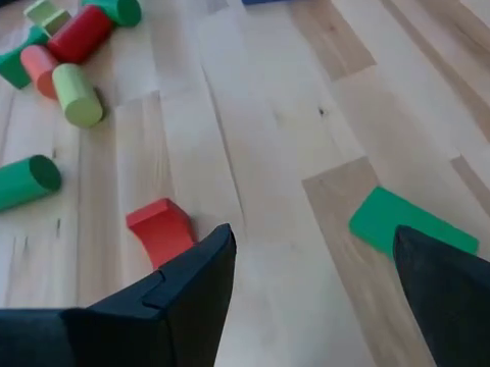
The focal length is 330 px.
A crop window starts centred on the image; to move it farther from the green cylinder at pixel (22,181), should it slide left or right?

right

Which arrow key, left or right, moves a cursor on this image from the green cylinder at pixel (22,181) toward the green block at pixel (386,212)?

right

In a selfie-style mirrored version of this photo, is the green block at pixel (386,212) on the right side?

no

